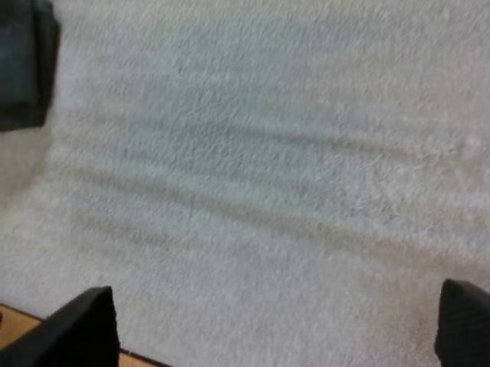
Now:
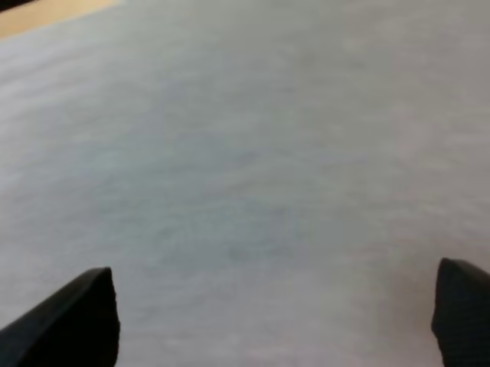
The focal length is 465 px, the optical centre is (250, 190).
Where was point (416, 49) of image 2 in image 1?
out of view
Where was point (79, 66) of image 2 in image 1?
out of view
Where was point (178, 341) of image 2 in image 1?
[301, 78]
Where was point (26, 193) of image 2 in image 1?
out of view
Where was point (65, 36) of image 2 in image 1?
out of view
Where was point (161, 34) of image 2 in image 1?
out of view
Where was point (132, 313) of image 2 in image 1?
[255, 50]
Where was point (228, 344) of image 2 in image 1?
[354, 84]
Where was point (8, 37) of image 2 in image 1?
out of view
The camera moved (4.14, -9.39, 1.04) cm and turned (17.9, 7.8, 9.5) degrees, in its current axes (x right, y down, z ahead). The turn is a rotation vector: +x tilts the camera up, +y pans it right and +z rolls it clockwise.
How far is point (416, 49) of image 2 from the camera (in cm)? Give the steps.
Match in image 1: out of view, so can't triangulate
Depth by eye ≈ 38.9 cm
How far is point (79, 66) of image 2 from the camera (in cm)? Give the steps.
Match in image 1: out of view, so can't triangulate
Depth by eye ≈ 51.9 cm
